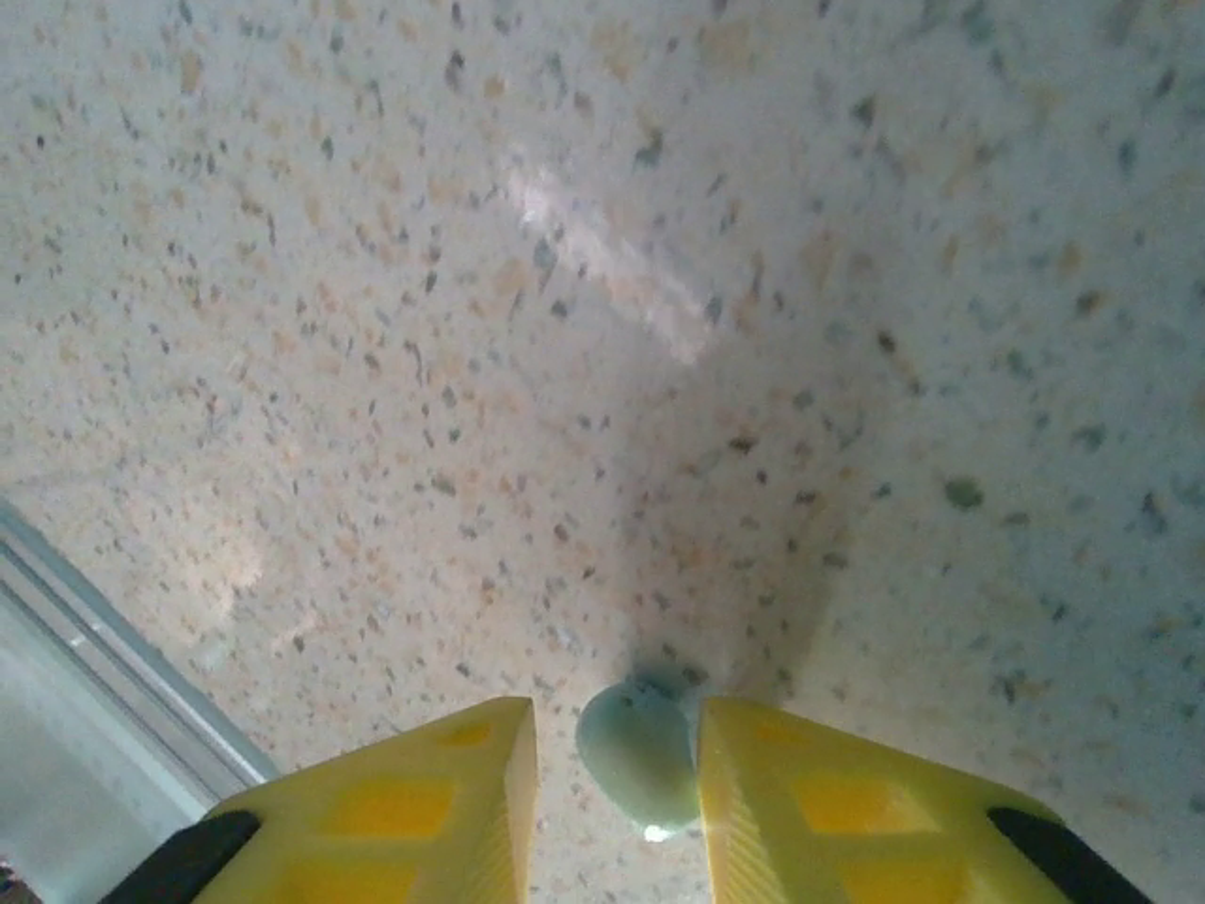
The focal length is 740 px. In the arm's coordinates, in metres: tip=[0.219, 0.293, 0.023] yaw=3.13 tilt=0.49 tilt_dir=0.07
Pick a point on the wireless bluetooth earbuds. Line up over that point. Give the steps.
Wireless bluetooth earbuds: pixel (637, 754)
Spot straight below the gripper: (635, 704)
Error right in the picture: about 0.002 m
Error up in the picture: about -0.005 m
Picture right, in the arm's axes = (cos(yaw), sin(yaw)) = (cos(3.13), sin(3.13)) = (-1.000, 0.012)
Picture up, in the arm's axes = (-sin(yaw), cos(yaw)) = (-0.012, -1.000)
Move = error right * picture right + error up * picture up = 0.002 * (-1.000, 0.012) + (-0.005) * (-0.012, -1.000) = (-0.002, 0.005) m
New position = tip + move = (0.219, 0.293) + (-0.002, 0.005) = (0.217, 0.298) m
Distance to move = sqrt((-0.002)^2 + 0.005^2) = 0.005 m
Lined up to begin with (within 0.02 m)? 0.005 < 0.02, so yes
